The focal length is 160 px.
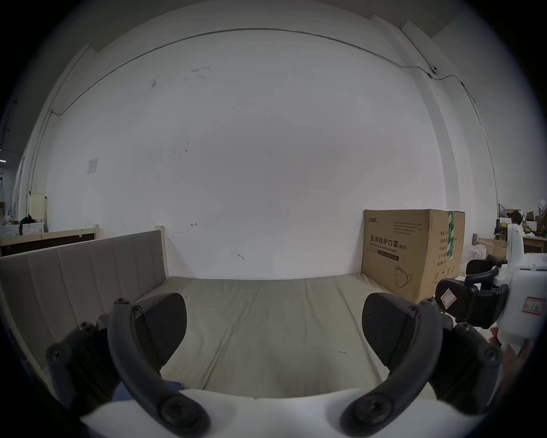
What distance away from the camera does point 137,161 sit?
98.7 cm

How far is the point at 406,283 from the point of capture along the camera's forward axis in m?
0.644

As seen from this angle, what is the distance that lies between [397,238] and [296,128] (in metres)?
1.005

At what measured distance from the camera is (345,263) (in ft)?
3.713

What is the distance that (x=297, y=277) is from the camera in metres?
1.106

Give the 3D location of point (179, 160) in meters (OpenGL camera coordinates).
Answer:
(-0.696, 0.439, -1.018)

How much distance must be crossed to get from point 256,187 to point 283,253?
48.1 centimetres

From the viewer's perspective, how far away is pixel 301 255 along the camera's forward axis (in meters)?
1.103

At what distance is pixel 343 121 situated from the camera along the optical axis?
3.552ft

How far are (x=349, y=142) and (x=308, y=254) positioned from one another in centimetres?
92.0

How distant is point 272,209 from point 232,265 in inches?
18.56

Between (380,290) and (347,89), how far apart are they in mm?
1659

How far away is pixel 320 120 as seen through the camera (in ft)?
3.518

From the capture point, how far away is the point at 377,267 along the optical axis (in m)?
0.945

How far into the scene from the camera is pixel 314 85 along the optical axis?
1.056m

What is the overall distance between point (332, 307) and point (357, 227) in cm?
67.3

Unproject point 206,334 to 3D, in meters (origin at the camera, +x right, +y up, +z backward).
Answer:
(-0.255, -0.435, -0.484)

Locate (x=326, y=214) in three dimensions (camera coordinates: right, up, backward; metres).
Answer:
(0.375, 0.041, -1.105)
